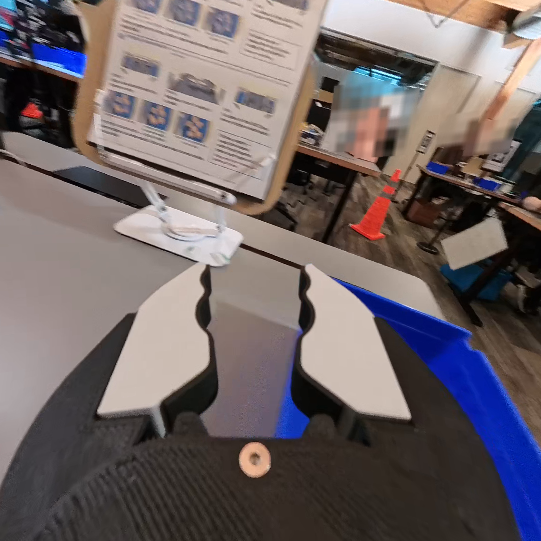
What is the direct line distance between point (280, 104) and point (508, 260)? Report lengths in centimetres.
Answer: Roughly 236.4 centimetres.
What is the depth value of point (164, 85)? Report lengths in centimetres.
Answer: Roughly 38.1 centimetres.
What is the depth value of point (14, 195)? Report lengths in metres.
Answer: Roughly 0.477 metres.
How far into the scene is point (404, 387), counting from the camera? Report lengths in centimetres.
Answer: Roughly 7.0 centimetres.
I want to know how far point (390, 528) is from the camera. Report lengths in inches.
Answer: Roughly 1.6 inches.
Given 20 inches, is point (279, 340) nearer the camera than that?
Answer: Yes.
